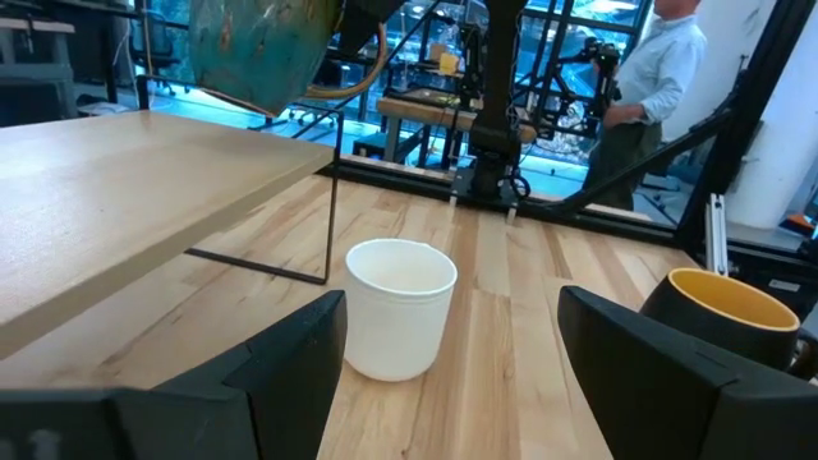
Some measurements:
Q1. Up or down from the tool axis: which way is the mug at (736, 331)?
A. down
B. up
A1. A.

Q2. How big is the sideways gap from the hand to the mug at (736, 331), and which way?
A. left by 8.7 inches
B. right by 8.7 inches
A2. B.

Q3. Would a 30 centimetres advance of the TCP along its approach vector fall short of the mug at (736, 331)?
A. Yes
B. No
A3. B.

